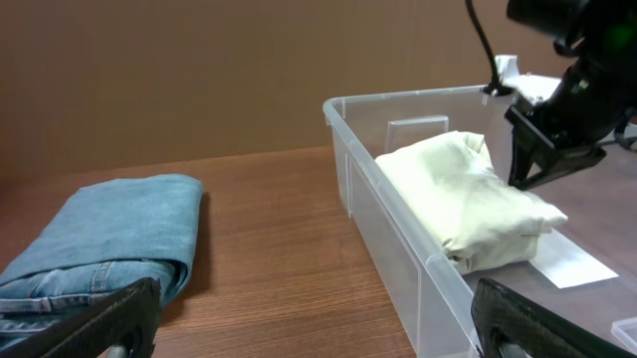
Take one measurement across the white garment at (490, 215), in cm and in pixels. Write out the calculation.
Physical span ≈ 16.0 cm
Edge pixels: (430, 139), (525, 260)
Apparent span = √((525 − 430)² + (260 − 139)²) = 154 px
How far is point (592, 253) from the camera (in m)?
0.34
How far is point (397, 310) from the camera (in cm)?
28.6
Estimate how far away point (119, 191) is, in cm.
42.3
